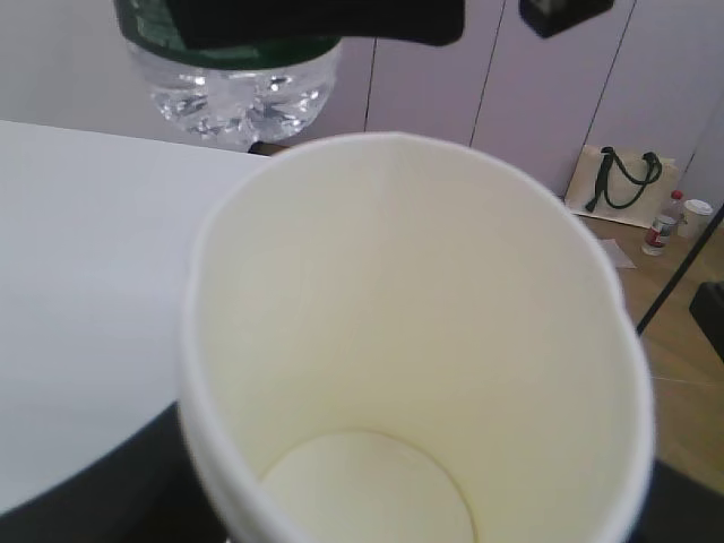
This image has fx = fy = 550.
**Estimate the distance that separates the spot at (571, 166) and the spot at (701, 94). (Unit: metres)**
0.476 m

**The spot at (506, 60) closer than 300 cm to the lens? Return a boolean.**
true

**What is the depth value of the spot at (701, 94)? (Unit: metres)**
1.948 m

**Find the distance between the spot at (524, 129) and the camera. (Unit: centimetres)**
204.1 cm

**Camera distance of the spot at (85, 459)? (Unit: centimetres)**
23.8 cm

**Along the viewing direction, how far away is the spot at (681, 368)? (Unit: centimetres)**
148.3 cm

